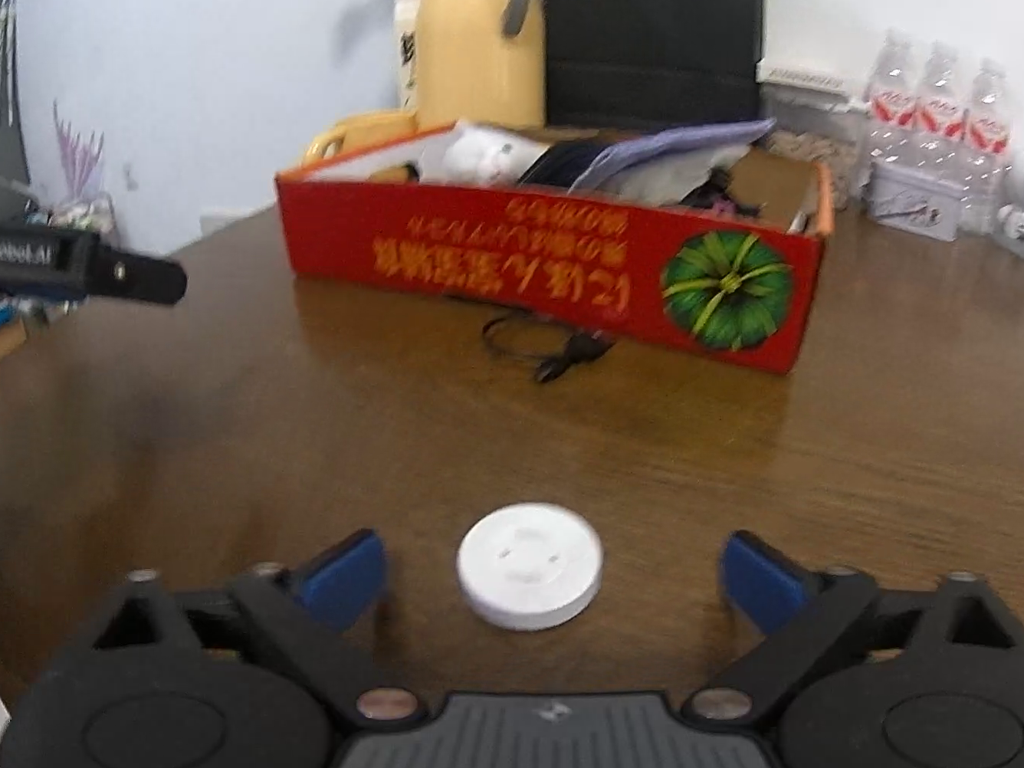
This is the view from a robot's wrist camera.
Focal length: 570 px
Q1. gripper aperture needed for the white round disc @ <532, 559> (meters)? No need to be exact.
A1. 0.04m or so.

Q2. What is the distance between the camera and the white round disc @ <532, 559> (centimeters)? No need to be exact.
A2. Close to 15cm.

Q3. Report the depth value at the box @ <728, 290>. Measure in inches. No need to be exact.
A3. Looks like 9in.

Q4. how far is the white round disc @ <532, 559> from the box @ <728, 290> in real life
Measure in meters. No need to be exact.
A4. 0.15m or so.

